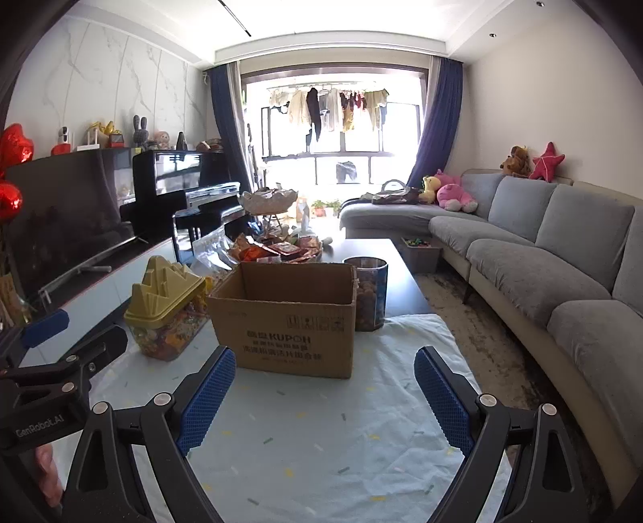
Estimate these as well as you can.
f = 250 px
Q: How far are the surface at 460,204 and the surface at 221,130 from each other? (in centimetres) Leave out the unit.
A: 272.1
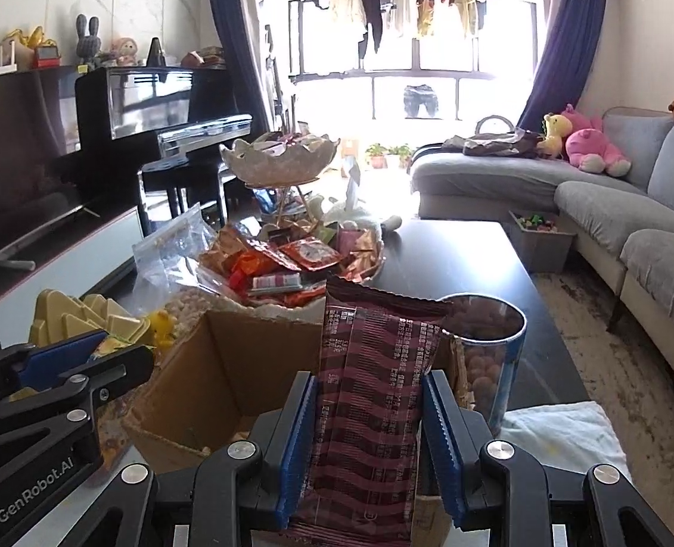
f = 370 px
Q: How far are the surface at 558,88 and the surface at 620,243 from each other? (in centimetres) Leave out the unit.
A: 172.2
